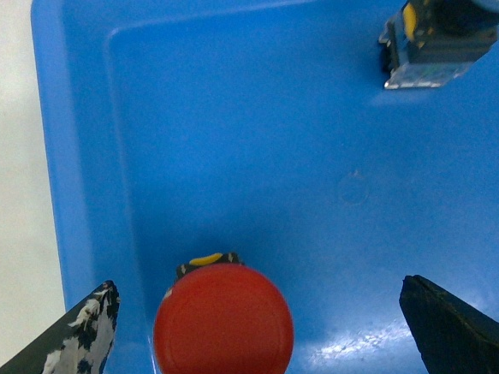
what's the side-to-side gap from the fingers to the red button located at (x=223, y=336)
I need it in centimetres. Left 1.1cm
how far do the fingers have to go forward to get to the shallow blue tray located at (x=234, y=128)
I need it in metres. 0.104m
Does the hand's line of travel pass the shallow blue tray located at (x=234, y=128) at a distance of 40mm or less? Yes
